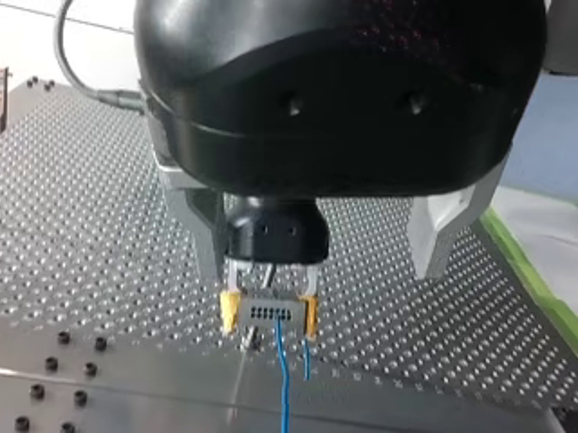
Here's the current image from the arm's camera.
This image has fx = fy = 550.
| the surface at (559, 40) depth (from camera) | 56.7in |
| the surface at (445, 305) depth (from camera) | 25.6in |
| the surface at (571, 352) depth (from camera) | 24.8in |
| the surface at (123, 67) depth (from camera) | 56.4in |
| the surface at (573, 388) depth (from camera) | 22.4in |
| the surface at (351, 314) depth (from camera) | 23.1in |
